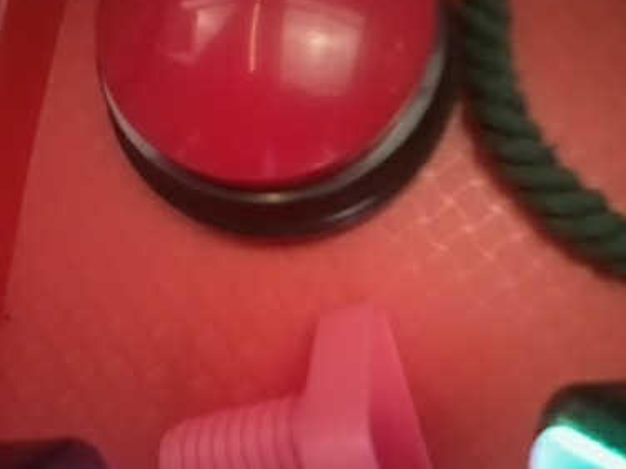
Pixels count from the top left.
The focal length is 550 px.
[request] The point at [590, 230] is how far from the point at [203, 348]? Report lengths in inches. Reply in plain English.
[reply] Best guess: 4 inches.
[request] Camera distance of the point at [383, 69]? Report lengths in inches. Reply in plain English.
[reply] Roughly 4 inches from the viewpoint.
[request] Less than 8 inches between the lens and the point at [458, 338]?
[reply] yes
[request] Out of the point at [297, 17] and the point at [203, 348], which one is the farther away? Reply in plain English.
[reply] The point at [203, 348] is further.
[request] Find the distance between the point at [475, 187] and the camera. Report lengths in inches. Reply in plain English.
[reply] I'd say 5 inches.
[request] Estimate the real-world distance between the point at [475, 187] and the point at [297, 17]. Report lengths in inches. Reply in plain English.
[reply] Somewhere around 2 inches.
